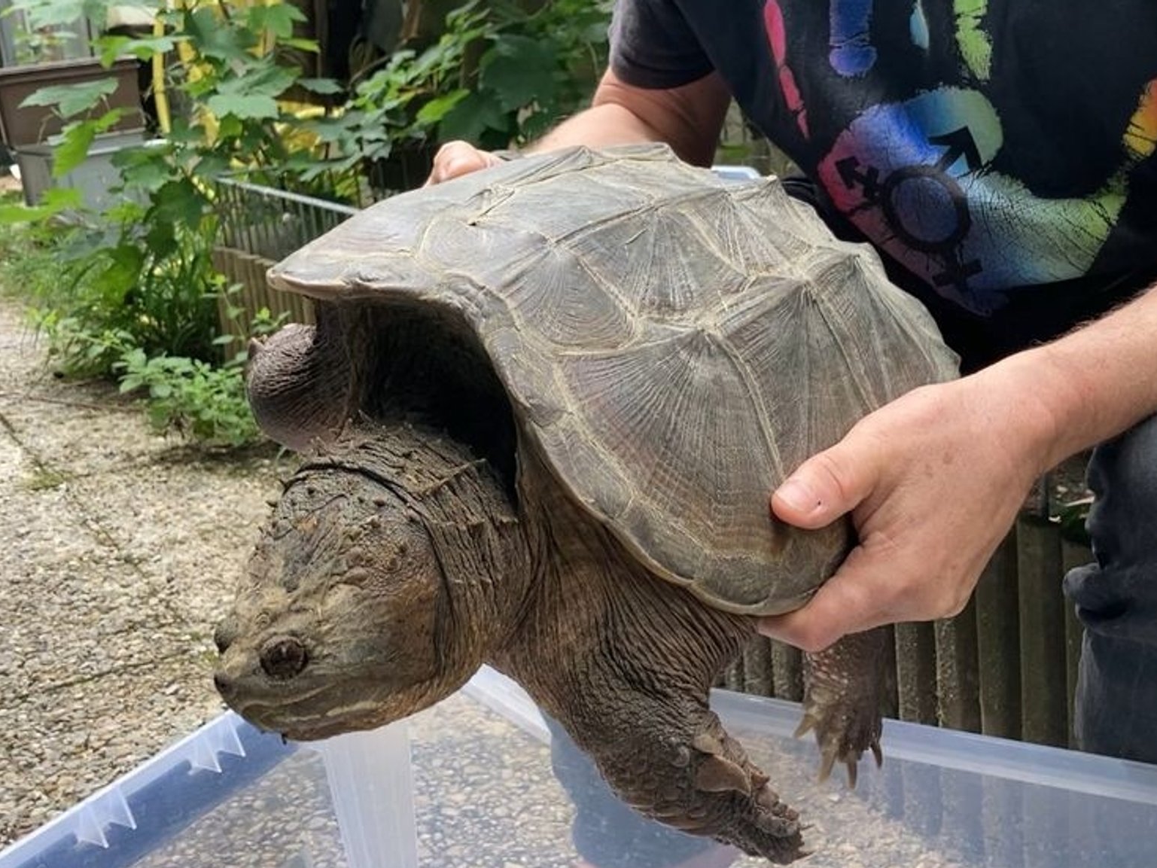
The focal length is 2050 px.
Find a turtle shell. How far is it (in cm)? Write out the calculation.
Pixel: (653, 344)
Endpoints: (385, 201), (833, 441)
Span in pixels = √((833 − 385)² + (441 − 201)²) = 508 px
Actual span ≈ 25.0 cm
Distance from the camera = focal length × actual span / span in pixels = 2050 × 25.0 / 508 = 100.9 cm
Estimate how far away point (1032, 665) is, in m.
1.487
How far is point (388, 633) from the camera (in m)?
0.931
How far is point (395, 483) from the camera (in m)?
0.951
